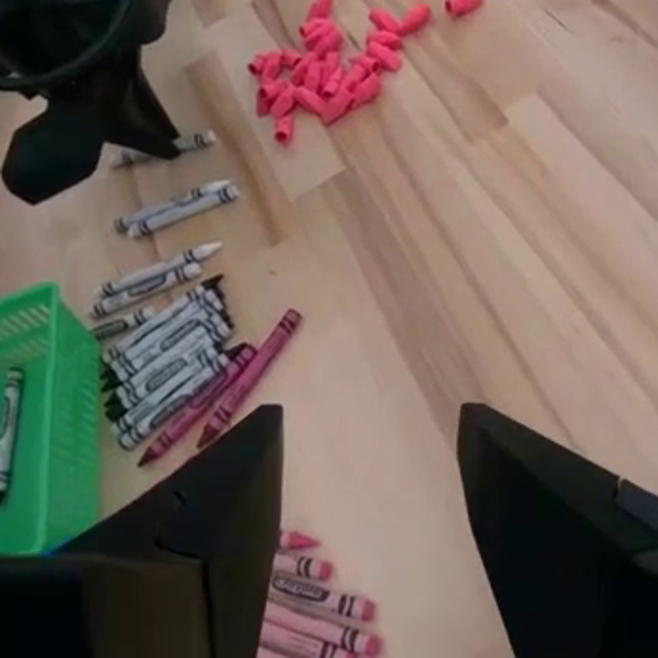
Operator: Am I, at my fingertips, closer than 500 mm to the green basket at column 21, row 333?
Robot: Yes
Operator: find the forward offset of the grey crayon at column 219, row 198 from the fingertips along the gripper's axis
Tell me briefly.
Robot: Close to 313 mm.
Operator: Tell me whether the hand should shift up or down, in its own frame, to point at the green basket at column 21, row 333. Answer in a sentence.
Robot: It's down.
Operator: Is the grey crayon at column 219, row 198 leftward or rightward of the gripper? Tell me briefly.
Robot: My answer: left.
